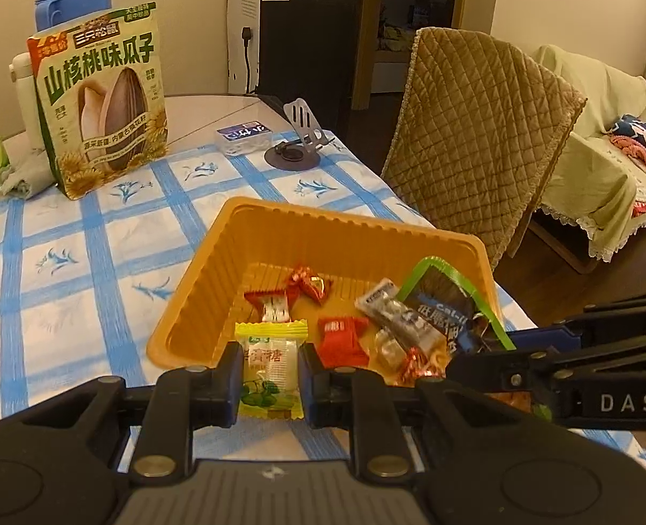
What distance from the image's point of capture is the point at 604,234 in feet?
4.85

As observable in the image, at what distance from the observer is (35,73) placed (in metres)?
0.34

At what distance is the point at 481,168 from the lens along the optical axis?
82.8cm

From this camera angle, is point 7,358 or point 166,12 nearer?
point 7,358

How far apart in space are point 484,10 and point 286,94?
4.208 ft

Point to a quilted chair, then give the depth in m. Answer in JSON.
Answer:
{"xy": [470, 140], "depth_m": 0.828}

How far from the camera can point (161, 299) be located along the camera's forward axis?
374 mm

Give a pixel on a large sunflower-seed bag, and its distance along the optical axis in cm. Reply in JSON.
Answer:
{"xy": [100, 102], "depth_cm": 44.1}

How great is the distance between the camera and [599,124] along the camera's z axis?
2.03m

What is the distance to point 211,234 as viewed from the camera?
1.174ft

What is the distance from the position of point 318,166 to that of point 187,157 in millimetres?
206

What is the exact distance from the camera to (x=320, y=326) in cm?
36.1

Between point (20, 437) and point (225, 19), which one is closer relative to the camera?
point (20, 437)

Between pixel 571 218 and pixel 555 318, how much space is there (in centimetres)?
51.0

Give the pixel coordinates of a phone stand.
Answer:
(295, 145)

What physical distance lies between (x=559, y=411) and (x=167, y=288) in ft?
1.19

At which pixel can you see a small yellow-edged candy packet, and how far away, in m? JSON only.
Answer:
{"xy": [269, 366], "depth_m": 0.142}

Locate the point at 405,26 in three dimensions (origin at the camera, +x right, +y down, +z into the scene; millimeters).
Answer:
(866, -2250, 3325)

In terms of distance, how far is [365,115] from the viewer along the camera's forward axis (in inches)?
108.34

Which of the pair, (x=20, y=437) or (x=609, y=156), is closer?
(x=20, y=437)

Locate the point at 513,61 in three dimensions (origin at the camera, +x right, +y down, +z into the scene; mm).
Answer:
(407, -405, 686)

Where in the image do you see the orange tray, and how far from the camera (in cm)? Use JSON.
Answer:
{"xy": [197, 301], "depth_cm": 31.3}
